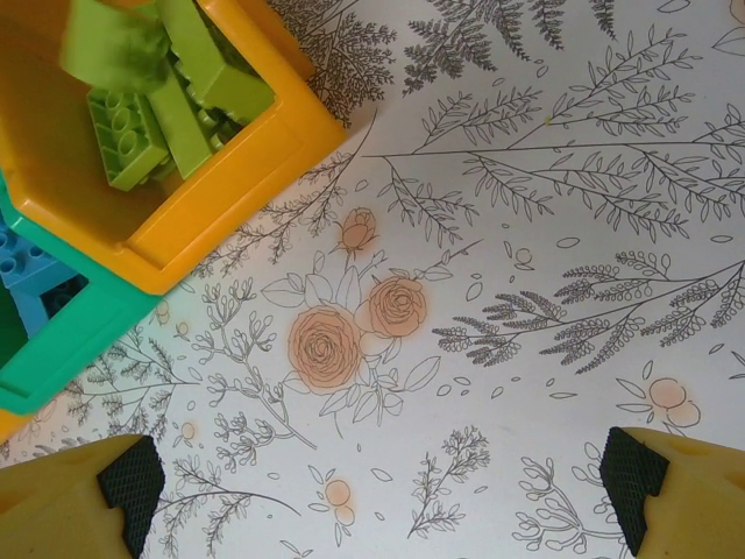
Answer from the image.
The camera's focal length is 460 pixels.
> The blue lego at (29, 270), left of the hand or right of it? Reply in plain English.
It's left for the blue lego at (29, 270).
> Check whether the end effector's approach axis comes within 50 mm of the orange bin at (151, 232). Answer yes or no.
No.
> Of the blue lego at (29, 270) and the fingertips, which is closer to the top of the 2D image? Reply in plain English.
The blue lego at (29, 270) is nearer the top of the 2D image than the fingertips.
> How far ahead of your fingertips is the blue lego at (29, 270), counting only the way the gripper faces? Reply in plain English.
Looks like 144 mm.
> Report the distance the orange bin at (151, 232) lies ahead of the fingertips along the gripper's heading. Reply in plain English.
Approximately 120 mm.
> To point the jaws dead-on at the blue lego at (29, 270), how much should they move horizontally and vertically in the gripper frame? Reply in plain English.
You'd move 179 mm to the left and 23 mm down.
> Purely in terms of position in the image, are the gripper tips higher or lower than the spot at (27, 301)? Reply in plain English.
In the image, the gripper tips appear lower than the spot at (27, 301).
